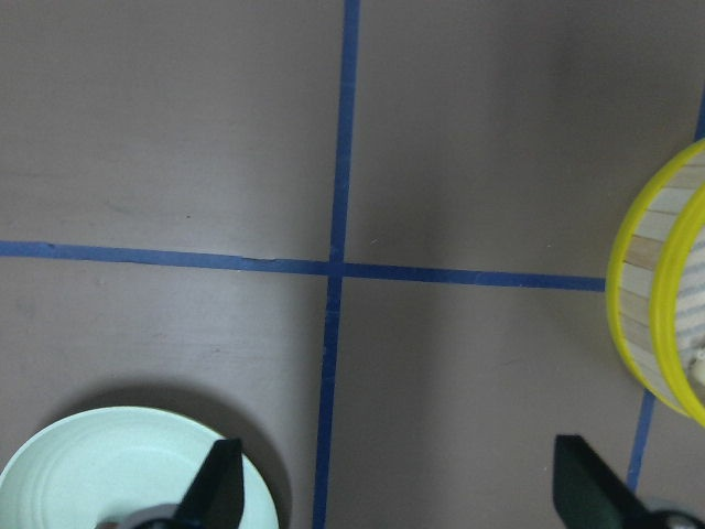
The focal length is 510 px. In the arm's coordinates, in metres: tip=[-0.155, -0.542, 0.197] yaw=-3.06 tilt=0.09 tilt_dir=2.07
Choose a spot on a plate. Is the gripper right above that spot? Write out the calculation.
Plate: pixel (110, 474)
Spot straight below the gripper: (362, 294)
Gap right in the image ≈ -0.184 m
Gap up in the image ≈ -0.131 m
Image right, in the arm's axes = (cos(yaw), sin(yaw)) = (cos(-3.06), sin(-3.06)) = (-0.997, -0.082)
Image up, in the arm's axes = (-sin(yaw), cos(yaw)) = (0.082, -0.997)
Move = gap right × image right + gap up × image up = -0.184 × (-0.997, -0.082) + (-0.131) × (0.082, -0.997) = (0.173, 0.146) m
Target = tip + move = (-0.155, -0.542) + (0.173, 0.146) = (0.018, -0.396) m
Distance to move = √(0.173² + 0.146²) = 0.226 m
Lined up (within 0.02 m)? 0.226 ≥ 0.02, so no
